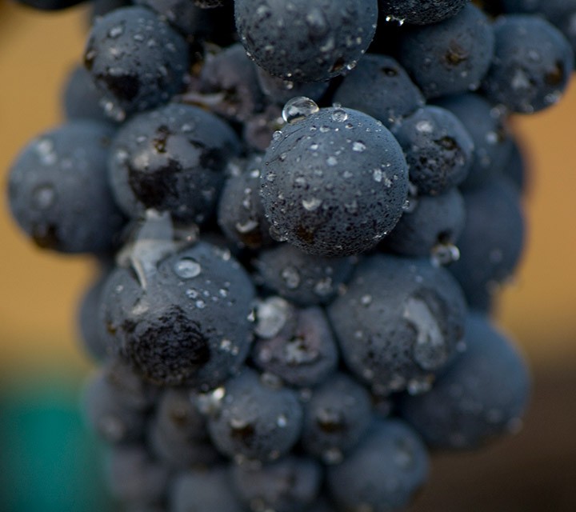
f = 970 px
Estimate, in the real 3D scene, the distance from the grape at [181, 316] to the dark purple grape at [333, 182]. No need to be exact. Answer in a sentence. It comes to 2cm.
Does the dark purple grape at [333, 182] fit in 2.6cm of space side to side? yep
